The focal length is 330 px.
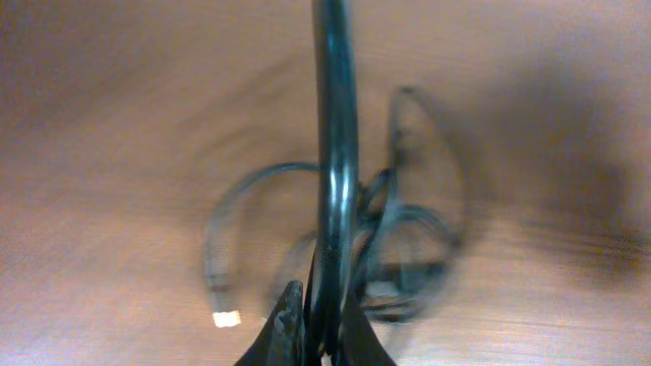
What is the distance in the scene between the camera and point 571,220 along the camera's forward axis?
12.74 inches

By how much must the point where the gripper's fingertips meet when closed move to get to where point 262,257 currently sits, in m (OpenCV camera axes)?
(-0.049, 0.025, 0.168)

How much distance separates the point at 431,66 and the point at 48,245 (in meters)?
0.356

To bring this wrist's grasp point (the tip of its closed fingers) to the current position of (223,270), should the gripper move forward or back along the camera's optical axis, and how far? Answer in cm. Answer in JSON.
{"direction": "forward", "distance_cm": 16.0}

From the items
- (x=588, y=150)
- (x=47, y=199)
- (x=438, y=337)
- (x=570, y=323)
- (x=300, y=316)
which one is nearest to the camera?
(x=300, y=316)

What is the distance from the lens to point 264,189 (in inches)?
10.75

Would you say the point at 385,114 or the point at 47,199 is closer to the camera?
the point at 47,199

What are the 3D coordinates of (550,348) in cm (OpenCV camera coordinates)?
(20.3, 14.9, 29.5)

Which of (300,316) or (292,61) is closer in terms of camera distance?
(300,316)

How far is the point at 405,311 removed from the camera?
277 millimetres

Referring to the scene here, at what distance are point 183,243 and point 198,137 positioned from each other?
86mm

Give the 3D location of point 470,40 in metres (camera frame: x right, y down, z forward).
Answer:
(0.150, -0.149, 0.340)

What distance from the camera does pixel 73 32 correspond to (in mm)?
267

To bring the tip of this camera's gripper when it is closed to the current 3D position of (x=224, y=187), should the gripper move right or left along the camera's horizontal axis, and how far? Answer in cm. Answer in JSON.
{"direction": "left", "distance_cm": 8.2}

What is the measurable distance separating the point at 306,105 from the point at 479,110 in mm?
173

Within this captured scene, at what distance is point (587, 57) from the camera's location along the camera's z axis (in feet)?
1.203

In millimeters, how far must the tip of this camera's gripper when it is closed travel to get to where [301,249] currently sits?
177

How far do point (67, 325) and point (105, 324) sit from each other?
0.024 metres

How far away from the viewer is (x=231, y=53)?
28.9 centimetres

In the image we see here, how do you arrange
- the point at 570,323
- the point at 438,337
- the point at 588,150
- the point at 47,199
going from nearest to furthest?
the point at 47,199, the point at 438,337, the point at 570,323, the point at 588,150

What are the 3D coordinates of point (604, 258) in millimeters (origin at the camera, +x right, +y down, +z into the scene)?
(275, 74, 323)

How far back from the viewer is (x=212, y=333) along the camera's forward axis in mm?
246

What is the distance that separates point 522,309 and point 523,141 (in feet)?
0.529

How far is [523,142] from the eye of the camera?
33.0 cm

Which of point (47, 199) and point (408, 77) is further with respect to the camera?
point (408, 77)

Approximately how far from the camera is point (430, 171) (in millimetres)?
305

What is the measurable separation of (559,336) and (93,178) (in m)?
0.420
